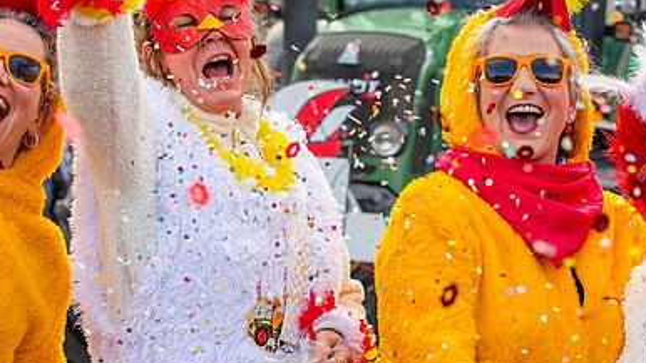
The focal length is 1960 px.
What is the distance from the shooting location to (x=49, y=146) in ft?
14.9

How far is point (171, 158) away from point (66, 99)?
34cm

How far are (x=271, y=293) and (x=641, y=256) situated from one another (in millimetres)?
846

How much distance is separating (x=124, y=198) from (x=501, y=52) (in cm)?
91

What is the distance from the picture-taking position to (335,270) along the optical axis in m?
4.69

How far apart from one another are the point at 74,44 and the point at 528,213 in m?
1.04

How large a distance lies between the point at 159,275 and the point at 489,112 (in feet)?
2.71

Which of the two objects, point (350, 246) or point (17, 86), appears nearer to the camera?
point (17, 86)

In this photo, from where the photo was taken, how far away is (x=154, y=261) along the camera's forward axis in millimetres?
4421

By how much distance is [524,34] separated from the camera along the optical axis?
14.5 feet

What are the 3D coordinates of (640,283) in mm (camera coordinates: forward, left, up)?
(4304, -699, -225)

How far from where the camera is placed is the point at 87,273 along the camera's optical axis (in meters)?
4.53

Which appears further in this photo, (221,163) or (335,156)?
(335,156)

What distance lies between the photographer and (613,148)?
4.49 m

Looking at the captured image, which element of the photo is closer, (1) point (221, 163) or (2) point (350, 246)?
(1) point (221, 163)

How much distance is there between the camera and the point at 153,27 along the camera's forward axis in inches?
181

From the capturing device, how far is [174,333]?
174 inches

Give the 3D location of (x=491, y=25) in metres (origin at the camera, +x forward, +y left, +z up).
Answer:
(4.45, -0.38, 0.35)

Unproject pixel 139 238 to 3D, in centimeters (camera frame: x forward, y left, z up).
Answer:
(444, 42, -13)

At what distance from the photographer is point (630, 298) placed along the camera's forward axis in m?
4.32

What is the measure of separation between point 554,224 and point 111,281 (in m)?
1.02
